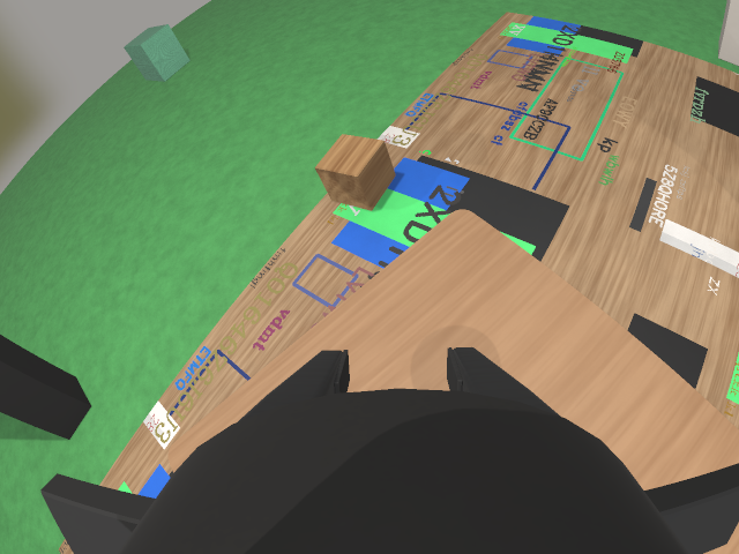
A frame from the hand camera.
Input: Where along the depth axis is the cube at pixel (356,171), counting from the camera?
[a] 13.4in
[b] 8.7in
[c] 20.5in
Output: [a] 13.4in
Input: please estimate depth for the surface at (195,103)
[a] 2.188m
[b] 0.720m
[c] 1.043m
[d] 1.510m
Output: [a] 2.188m
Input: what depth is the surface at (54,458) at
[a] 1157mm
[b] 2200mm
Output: [a] 1157mm
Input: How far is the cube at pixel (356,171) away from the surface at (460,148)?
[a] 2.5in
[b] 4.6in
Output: [b] 4.6in
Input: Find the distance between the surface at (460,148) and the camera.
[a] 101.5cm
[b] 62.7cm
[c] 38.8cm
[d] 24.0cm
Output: [c] 38.8cm
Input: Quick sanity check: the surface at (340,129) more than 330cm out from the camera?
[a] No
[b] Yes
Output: [a] No
